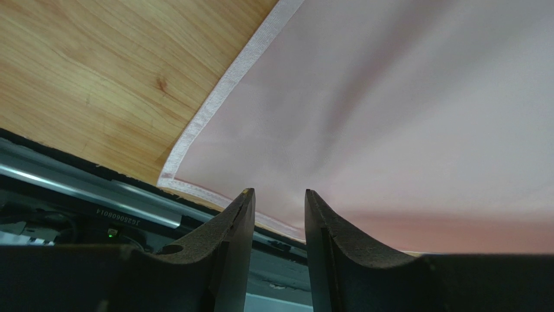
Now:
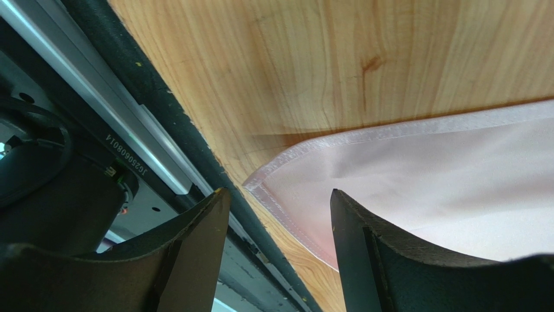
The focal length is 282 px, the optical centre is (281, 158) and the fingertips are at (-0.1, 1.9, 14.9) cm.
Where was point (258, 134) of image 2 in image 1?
[156, 158]
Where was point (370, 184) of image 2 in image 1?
[260, 146]
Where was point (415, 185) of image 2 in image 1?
[286, 129]
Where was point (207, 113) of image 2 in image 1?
[128, 166]
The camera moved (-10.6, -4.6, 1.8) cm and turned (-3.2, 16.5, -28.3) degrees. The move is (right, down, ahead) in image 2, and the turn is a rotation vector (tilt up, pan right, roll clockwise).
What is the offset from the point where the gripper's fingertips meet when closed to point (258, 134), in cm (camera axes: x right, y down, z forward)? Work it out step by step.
Same point in image 1: (156, 158)
Lens distortion: small
Without the rotation = (156, 158) rotated by (3.2, -16.5, 28.3) degrees = (67, 48)
Disparity in x = 67 − 258 = -191 px
Pixels from centre = 67 − 281 = -214 px
Depth = (focal length × move right − pixels from centre × move ahead) ÷ disparity = (282 × (-10.6) − (-214) × 1.8) ÷ (-191) = (-2989.2 − (-385.2)) ÷ (-191) = -2604 ÷ (-191) = 13.6 cm
Right of the camera = (x − centre x) × depth ÷ focal length = (258 − 281) × 13.6 ÷ 282 = -1.1 cm
Down from the camera = (y − centre y) × depth ÷ focal length = (134 − 158) × 13.6 ÷ 282 = -1.2 cm
From the fingertips = (right, down, depth) − fingertips = (-1.1, -1.2, 13.6) − (-0.1, 1.9, 14.9) = (-1.0, -3.1, -1.3) cm
Is that point where the fingertips would close? no
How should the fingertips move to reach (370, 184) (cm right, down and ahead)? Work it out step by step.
Same point in image 1: (260, 146)
Lens distortion: small
Without the rotation = (260, 146) rotated by (3.2, -16.5, 28.3) degrees = (190, 100)
Disparity in x = 190 − 370 = -180 px
Pixels from centre = 190 − 281 = -91 px
Depth = (focal length × move right − pixels from centre × move ahead) ÷ disparity = (282 × (-10.6) − (-91) × 1.8) ÷ (-180) = (-2989.2 − (-163.8)) ÷ (-180) = -2825.4 ÷ (-180) = 15.7 cm
Right of the camera = (x − centre x) × depth ÷ focal length = (370 − 281) × 15.7 ÷ 282 = 5.0 cm
Down from the camera = (y − centre y) × depth ÷ focal length = (184 − 158) × 15.7 ÷ 282 = 1.4 cm
From the fingertips = (right, down, depth) − fingertips = (5.0, 1.4, 15.7) − (-0.1, 1.9, 14.9) = (5.1, -0.5, 0.8) cm
Is that point where the fingertips would close? no
